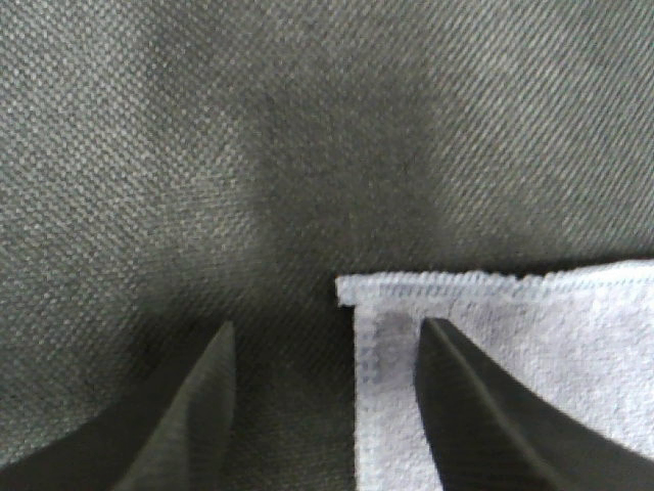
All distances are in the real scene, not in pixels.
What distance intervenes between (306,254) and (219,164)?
0.030 metres

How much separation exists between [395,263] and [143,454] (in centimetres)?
7.6

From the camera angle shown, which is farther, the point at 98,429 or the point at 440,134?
the point at 440,134

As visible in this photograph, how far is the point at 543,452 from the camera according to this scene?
0.222 feet

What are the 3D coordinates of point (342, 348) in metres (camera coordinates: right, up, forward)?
(0.004, -0.031, 0.125)

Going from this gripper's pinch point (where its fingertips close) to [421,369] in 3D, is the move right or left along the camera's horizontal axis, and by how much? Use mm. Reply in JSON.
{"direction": "right", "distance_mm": 22}

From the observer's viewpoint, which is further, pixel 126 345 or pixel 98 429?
pixel 126 345

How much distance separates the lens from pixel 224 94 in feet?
0.395

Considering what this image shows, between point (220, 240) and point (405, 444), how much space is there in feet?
0.224

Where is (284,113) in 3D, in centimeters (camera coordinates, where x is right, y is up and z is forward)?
(-1.0, 2.7, 12.2)

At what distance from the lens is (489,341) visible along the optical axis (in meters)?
0.130

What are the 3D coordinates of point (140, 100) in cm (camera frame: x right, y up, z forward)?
(-4.3, 2.9, 11.8)

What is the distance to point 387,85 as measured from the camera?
0.125m

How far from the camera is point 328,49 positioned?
4.85 inches

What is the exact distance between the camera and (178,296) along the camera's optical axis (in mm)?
121

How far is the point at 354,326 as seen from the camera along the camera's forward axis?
0.125 m

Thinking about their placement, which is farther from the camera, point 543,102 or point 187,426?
point 543,102

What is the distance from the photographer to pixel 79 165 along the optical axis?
117mm

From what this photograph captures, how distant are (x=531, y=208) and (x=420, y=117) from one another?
0.037 metres

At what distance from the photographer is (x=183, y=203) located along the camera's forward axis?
0.393 ft

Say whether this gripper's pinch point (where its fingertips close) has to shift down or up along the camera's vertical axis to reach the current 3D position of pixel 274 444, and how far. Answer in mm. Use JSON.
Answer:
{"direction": "down", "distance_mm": 22}

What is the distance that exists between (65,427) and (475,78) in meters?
0.129

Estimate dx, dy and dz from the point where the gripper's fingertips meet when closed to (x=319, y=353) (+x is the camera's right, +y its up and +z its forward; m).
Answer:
(-0.001, 0.000, 0.003)

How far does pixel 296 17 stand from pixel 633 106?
0.090 m

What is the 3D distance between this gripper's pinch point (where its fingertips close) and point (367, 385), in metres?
0.014
